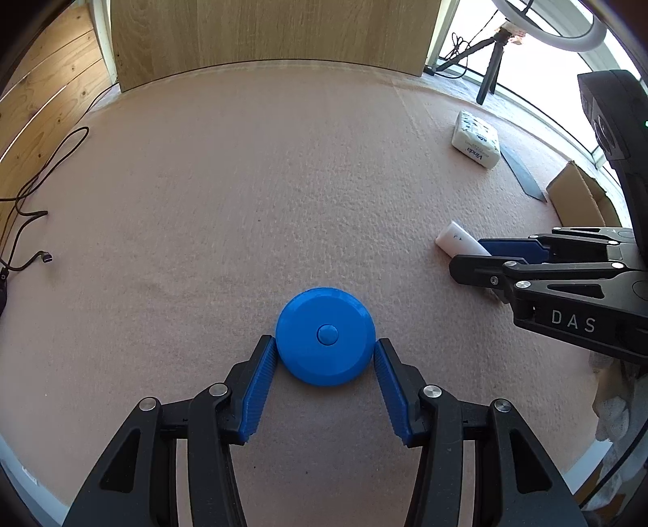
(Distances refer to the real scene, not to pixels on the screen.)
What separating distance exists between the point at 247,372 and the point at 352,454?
0.07 meters

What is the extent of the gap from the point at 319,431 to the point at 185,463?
8.1cm

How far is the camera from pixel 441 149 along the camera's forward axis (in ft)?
0.70

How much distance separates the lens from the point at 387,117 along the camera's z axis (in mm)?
226

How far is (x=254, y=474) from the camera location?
3.85 inches

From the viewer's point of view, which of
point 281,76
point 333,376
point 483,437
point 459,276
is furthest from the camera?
point 281,76

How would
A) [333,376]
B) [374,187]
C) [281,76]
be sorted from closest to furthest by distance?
[333,376] → [374,187] → [281,76]

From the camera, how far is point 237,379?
0.09 metres

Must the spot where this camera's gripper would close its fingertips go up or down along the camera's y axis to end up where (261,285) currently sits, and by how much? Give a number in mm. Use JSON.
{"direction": "up", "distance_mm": 30}

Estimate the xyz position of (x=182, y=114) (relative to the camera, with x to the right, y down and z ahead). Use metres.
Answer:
(-0.163, -0.184, 0.204)

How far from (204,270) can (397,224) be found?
131 millimetres

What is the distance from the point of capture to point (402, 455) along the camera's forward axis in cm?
10.9

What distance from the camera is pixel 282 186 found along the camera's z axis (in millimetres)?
169

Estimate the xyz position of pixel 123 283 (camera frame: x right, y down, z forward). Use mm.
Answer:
(-136, 4, 128)

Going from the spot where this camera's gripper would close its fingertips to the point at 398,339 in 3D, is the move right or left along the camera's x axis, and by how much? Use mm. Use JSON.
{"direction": "right", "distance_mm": 42}

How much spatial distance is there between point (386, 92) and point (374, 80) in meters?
0.04

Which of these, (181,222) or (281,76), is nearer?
(181,222)

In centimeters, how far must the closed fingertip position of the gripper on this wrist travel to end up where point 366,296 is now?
3.6

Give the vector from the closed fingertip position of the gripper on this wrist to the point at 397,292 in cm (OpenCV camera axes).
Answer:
(4.4, -2.6, 1.7)

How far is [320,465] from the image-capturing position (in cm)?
10.4

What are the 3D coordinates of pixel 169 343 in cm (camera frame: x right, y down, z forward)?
(-9.0, 3.8, 12.0)

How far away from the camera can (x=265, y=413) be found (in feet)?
0.37

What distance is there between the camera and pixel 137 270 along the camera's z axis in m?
0.13

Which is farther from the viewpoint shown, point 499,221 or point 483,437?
point 499,221

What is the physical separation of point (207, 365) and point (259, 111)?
0.24 metres

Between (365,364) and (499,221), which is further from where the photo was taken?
(499,221)

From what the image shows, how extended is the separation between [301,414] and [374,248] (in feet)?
0.35
